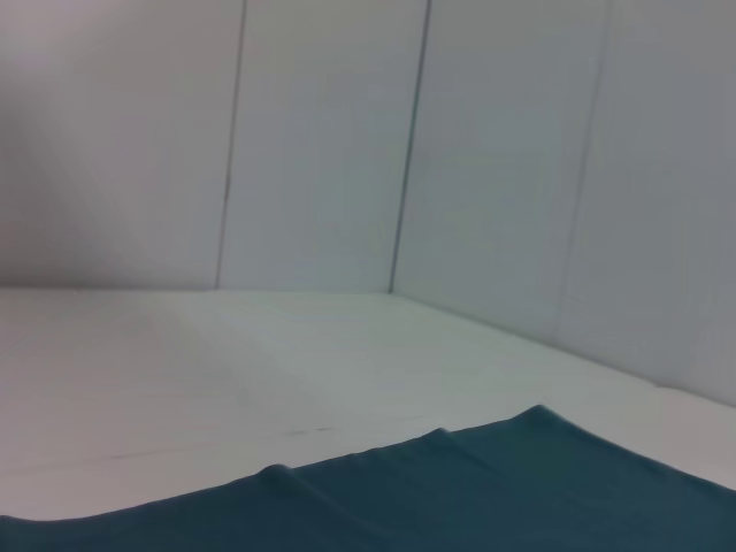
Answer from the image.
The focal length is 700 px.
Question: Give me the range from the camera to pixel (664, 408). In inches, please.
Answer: It's roughly 34 in from the lens.

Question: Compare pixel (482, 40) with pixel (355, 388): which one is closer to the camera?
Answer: That's pixel (355, 388).

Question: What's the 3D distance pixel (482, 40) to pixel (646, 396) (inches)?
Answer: 27 in

